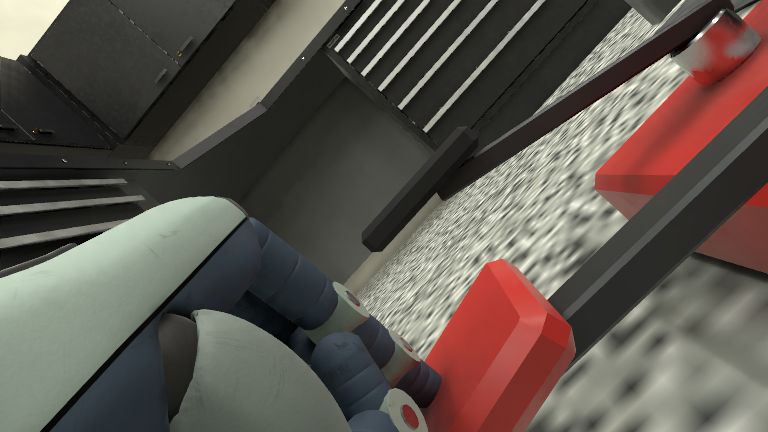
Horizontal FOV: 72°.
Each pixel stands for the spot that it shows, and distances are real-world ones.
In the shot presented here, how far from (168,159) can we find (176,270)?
341.5cm

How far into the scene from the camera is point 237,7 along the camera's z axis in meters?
2.81

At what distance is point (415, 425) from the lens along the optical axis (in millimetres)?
116

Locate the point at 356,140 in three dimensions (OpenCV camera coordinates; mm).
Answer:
(-161, -442, 3116)

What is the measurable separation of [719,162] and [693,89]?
0.847ft

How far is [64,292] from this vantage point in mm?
67

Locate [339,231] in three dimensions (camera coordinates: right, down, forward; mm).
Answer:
(-265, 92, 3169)

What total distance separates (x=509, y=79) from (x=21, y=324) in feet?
7.94

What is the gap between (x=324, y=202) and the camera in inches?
124.51

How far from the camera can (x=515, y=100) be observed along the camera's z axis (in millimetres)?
2361

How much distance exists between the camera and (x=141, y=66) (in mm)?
2837

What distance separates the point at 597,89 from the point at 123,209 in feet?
4.92

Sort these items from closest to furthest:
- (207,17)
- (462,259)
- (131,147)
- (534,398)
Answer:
1. (534,398)
2. (462,259)
3. (207,17)
4. (131,147)

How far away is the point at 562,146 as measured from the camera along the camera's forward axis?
43.53 inches

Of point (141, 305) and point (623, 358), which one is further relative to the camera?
point (623, 358)

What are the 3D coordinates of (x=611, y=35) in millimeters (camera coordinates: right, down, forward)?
(904, -717, 2114)

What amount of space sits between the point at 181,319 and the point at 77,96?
10.848 feet

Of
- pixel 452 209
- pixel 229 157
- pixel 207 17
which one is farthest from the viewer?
pixel 207 17

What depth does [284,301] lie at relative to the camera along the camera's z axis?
0.13 metres

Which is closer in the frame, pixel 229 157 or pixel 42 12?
pixel 229 157

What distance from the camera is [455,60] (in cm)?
234.2

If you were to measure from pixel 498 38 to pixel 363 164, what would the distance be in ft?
3.67

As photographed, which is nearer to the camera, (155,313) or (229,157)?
(155,313)
